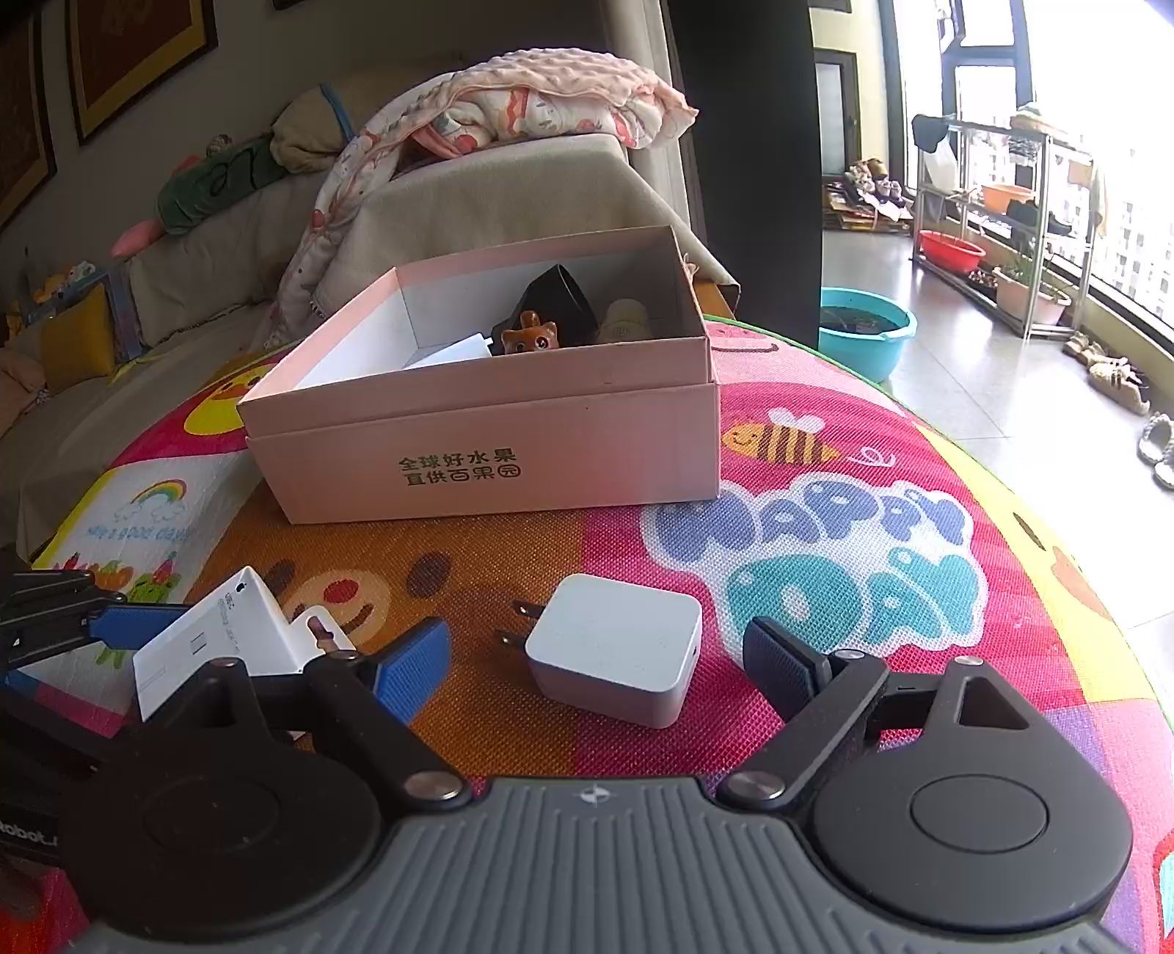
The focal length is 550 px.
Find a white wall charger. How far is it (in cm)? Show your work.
Pixel: (613, 650)
Endpoints: (532, 627), (695, 668)
Size in the image = √((695 − 532)² + (668 − 627)²) = 168 px
Actual size ≈ 4.6 cm
Depth = focal length × actual size ÷ size in the image = 550 × 4.6 ÷ 168 = 15.1 cm
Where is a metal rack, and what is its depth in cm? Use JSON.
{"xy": [1006, 213], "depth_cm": 135.9}
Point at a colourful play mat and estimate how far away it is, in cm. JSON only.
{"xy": [844, 558], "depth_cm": 17.9}
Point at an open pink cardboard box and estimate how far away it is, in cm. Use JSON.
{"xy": [485, 456], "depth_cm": 20.3}
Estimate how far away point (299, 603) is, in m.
0.197
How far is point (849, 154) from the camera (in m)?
2.633
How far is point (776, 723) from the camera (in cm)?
13.7
